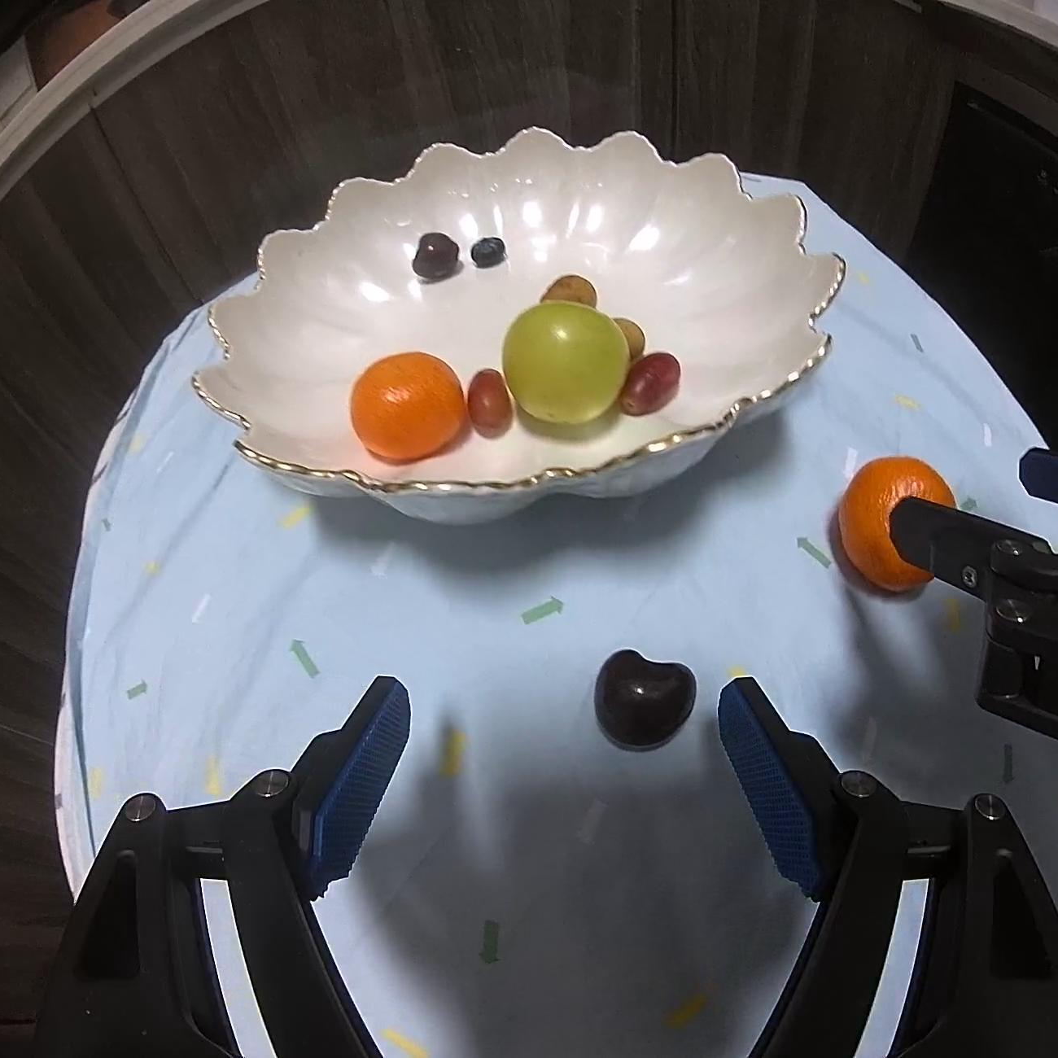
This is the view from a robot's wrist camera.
- A time-of-flight sensor at the camera times light round trips. Which gives the shorter round trip: the blueberry at (x=490, y=251) or the dark cherry at (x=644, y=699)?
- the dark cherry
- Using top-left origin pixel coordinates, which of the blueberry at (x=490, y=251) or the dark cherry at (x=644, y=699) has the minimum vertical coordinate?
- the blueberry
- Compared with the left side of the image, does the right side show less or more of the scalloped white bowl at (x=721, y=284)?
- more
